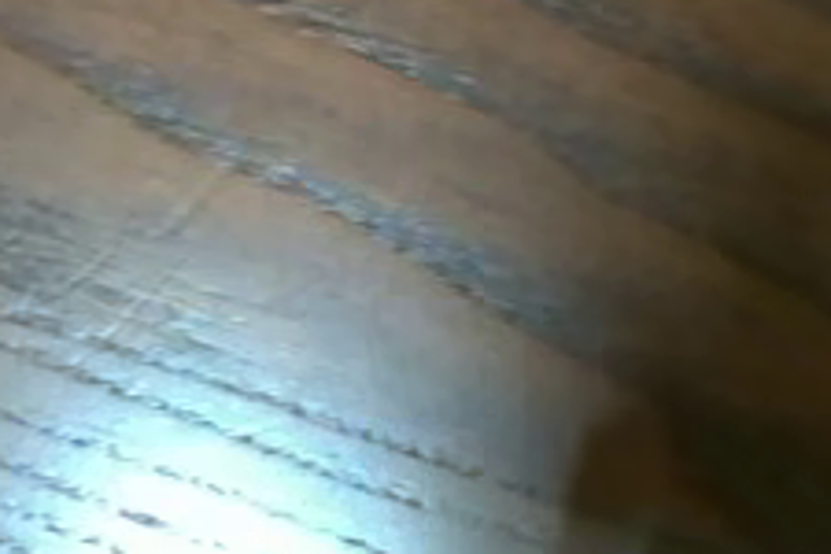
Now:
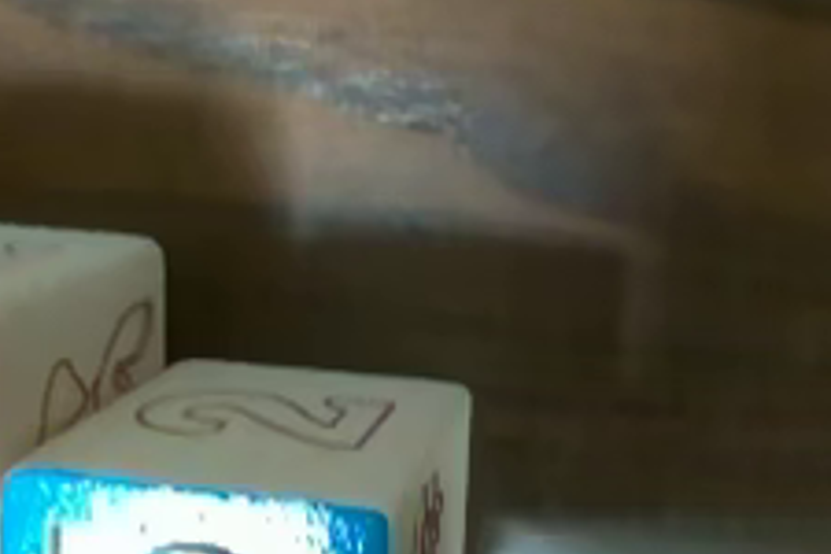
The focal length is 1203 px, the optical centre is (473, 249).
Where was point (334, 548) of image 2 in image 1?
out of view
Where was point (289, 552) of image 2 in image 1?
out of view
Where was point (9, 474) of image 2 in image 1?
out of view
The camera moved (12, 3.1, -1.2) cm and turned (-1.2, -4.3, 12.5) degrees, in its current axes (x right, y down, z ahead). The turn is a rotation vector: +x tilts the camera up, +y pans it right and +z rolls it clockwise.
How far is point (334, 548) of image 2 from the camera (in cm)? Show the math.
Same point in image 1: out of view, so can't triangulate
Depth by eye ≈ 8.1 cm
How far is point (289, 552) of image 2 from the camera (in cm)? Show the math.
Same point in image 1: out of view, so can't triangulate
Depth by eye ≈ 8.1 cm
